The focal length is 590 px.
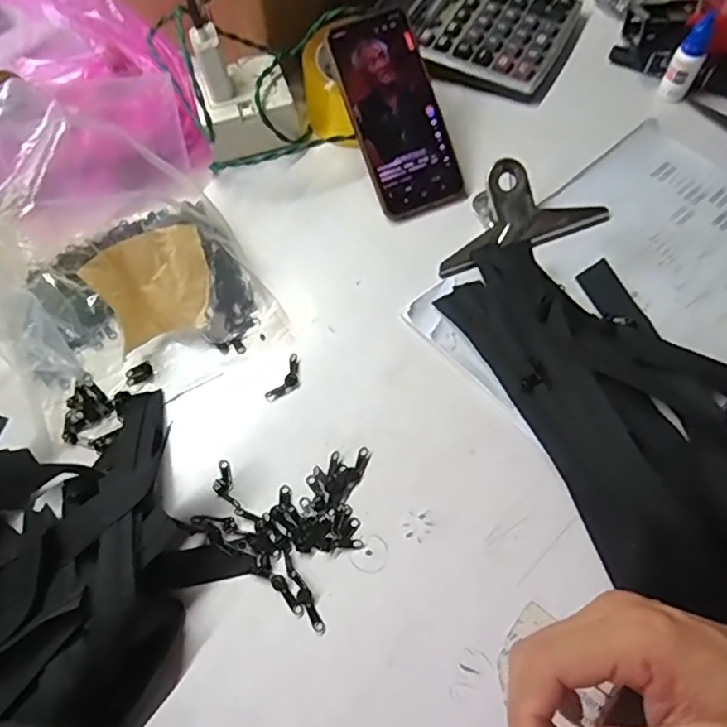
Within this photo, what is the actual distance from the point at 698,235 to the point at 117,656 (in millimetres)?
531

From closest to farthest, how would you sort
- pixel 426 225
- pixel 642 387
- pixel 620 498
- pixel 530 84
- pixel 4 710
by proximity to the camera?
1. pixel 4 710
2. pixel 620 498
3. pixel 642 387
4. pixel 426 225
5. pixel 530 84

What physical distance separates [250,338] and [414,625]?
0.25 meters

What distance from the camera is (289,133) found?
1.852 feet

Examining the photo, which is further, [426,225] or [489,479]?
[426,225]

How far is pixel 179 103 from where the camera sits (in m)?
0.54

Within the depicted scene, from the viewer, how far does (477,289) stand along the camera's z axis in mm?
477

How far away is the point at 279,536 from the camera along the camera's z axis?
386mm

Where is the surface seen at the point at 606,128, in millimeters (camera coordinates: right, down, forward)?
(232, -223, 604)

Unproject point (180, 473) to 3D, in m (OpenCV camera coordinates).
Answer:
(-0.133, 0.080, 0.414)

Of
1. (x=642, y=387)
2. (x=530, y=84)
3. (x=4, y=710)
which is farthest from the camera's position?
(x=530, y=84)

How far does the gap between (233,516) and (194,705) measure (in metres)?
0.12

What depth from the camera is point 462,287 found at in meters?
0.48

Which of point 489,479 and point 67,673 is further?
point 489,479

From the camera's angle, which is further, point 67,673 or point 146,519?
point 146,519

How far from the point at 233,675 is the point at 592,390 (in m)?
0.30

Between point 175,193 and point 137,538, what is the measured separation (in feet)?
1.06

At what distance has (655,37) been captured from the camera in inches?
23.12

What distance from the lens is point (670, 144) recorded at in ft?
1.80

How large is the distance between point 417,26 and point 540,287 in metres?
0.33

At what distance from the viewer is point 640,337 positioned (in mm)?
447

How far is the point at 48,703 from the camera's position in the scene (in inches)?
11.76

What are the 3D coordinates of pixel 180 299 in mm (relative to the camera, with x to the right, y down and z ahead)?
(-142, -49, 449)
